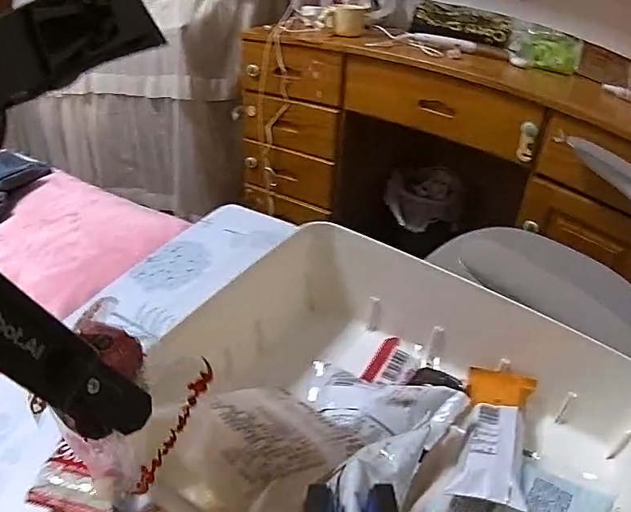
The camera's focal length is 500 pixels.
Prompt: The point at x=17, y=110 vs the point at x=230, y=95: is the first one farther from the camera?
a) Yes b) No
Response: a

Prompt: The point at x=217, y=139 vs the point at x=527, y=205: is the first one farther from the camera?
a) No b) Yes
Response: b

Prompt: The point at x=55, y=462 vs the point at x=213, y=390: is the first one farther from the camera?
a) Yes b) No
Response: b

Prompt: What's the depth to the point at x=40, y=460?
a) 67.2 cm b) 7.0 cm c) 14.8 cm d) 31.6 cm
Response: d

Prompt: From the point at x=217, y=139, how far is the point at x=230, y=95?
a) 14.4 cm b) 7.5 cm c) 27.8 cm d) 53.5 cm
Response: a

